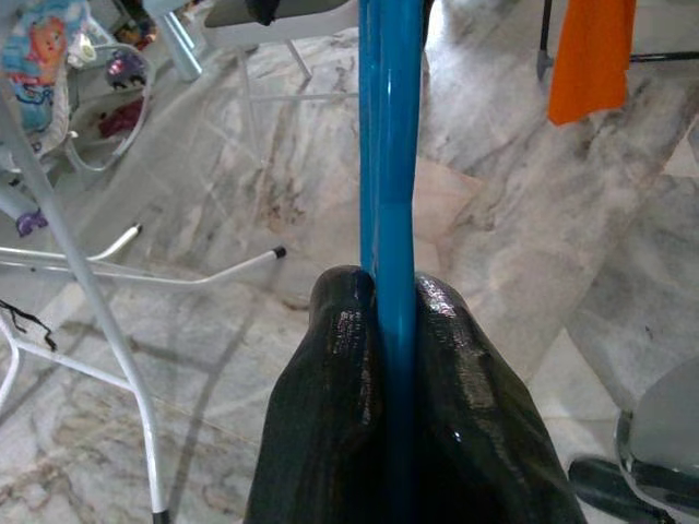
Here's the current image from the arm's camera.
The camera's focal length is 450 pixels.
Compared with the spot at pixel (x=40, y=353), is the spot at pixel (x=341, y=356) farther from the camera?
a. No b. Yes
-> a
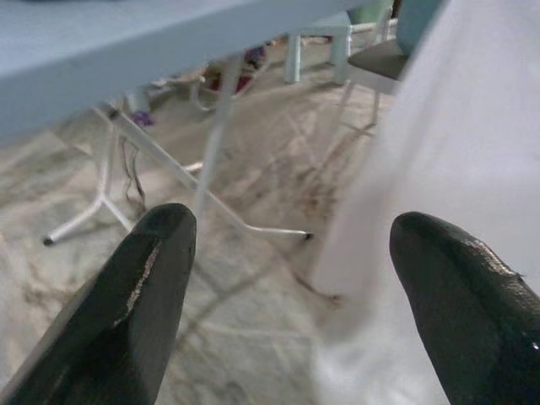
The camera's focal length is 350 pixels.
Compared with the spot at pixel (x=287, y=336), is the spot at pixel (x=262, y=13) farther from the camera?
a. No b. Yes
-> a
